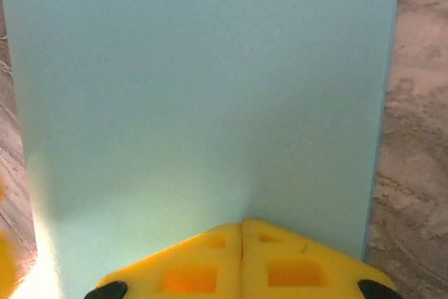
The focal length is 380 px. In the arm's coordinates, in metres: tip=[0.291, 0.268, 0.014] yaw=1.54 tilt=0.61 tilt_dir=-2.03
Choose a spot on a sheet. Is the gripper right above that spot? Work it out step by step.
Sheet: pixel (200, 40)
Spot straight below the gripper: (245, 237)
Error right in the picture ≈ -0.011 m
Error up in the picture ≈ 0.049 m
Picture right, in the arm's axes = (cos(yaw), sin(yaw)) = (cos(1.54), sin(1.54)) = (0.031, 1.000)
Picture up, in the arm's axes = (-sin(yaw), cos(yaw)) = (-1.000, 0.031)
Move = error right * picture right + error up * picture up = -0.011 * (0.031, 1.000) + 0.049 * (-1.000, 0.031) = (-0.049, -0.009) m
Goal = tip + move = (0.291, 0.268) + (-0.049, -0.009) = (0.242, 0.259) m
Distance to move = sqrt((-0.049)^2 + (-0.009)^2) = 0.050 m
Lined up (within 0.02 m)? 0.050 >= 0.02, so no
